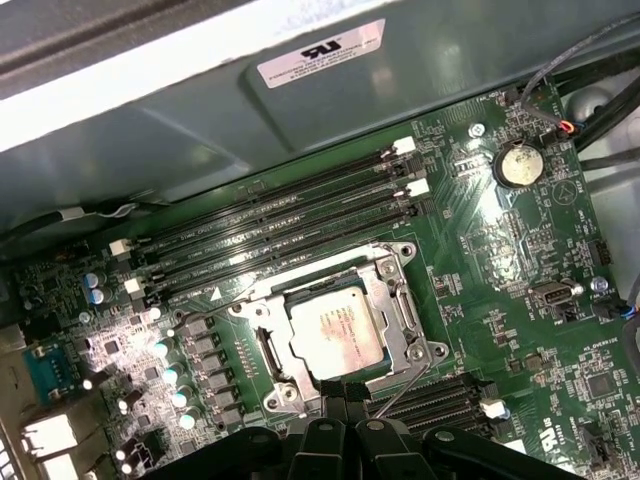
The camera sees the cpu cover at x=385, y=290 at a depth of 20 cm.
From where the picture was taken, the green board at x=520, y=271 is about 20 cm away.
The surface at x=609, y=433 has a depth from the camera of 21 cm.
